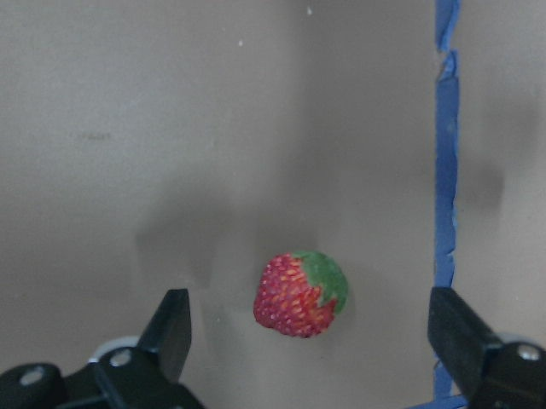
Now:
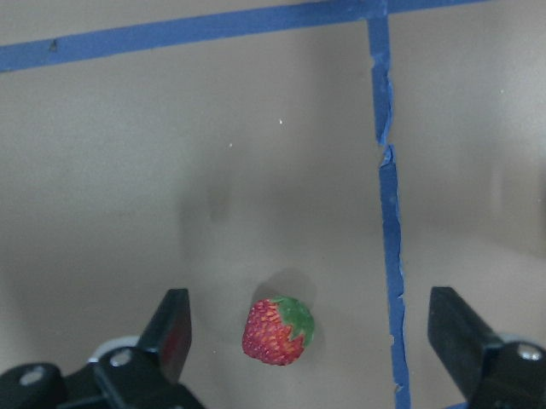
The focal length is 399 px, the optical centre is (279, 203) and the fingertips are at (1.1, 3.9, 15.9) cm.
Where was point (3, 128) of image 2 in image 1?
out of view
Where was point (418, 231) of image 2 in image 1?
[479, 170]
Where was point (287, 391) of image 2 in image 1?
[307, 368]
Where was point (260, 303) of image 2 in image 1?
[278, 259]
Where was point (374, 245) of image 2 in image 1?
[422, 189]
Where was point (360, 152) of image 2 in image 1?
[413, 59]
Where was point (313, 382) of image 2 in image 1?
[339, 356]
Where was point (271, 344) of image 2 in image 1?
[294, 310]
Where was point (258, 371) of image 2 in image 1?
[273, 343]
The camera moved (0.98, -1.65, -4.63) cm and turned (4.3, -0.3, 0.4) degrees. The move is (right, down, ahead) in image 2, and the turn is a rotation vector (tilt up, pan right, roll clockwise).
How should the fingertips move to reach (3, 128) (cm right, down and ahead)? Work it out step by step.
In image 1: out of view, so can't triangulate
Estimated depth: about 16.6 cm
Right of the camera = (x - centre x) * depth / focal length = (3 - 279) * 16.6 / 399 = -11.5 cm
Down from the camera = (y - centre y) * depth / focal length = (128 - 203) * 16.6 / 399 = -3.1 cm
Offset = (right, down, depth) - fingertips = (-11.5, -3.1, 16.6) - (1.1, 3.9, 15.9) = (-12.6, -7.0, 0.7) cm
Between the fingers? no
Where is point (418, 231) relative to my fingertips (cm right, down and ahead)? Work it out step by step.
In image 1: (479, 170)
Lens distortion: small
Corrected for the turn = (479, 170) rotated by (-4.3, 0.3, -0.4) degrees = (481, 199)
Disparity in x = 481 - 418 = 63 px
Pixels from centre = 481 - 279 = 202 px
Depth = (focal length * move right - pixels from centre * move ahead) / disparity = (399 * 0.98 - 202 * (-4.63)) / 63 = (391.02 - (-935.26)) / 63 = 1326.28 / 63 = 21.1 cm
Right of the camera = (x - centre x) * depth / focal length = (418 - 279) * 21.1 / 399 = 7.4 cm
Down from the camera = (y - centre y) * depth / focal length = (231 - 203) * 21.1 / 399 = 1.5 cm
Offset = (right, down, depth) - fingertips = (7.4, 1.5, 21.1) - (1.1, 3.9, 15.9) = (6.3, -2.4, 5.2) cm
Between the fingers? no
